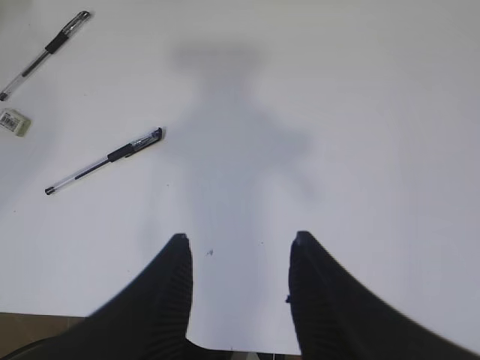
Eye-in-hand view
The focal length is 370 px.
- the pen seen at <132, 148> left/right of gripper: left
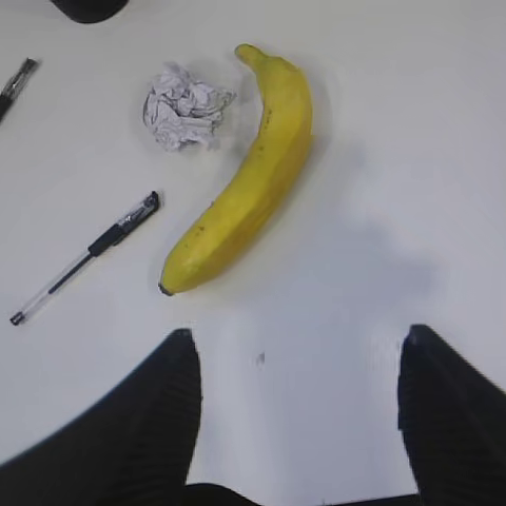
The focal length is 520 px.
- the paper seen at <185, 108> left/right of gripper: left
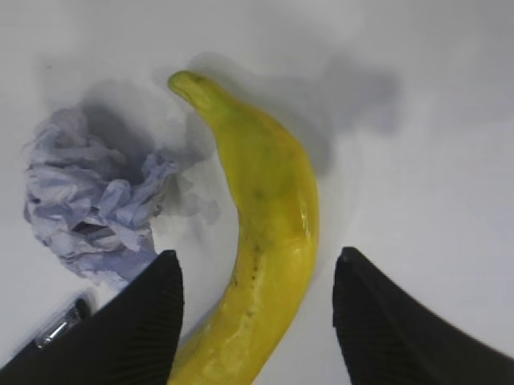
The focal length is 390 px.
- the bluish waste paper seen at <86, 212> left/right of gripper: left
